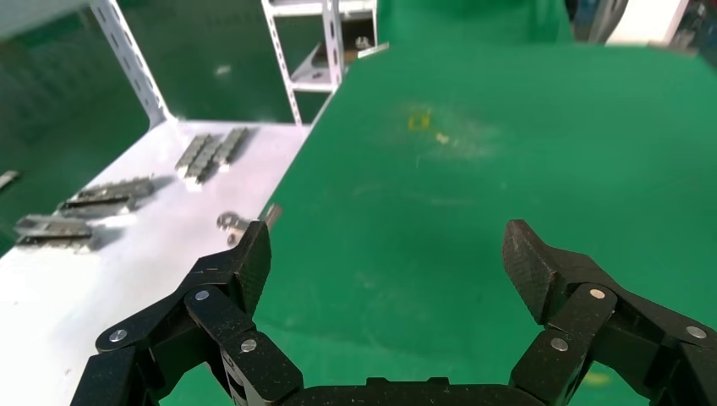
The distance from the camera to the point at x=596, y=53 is 67.5 cm.
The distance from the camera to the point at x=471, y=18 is 125.6 cm.
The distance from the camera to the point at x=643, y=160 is 46.4 cm.
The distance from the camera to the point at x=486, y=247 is 39.0 cm.
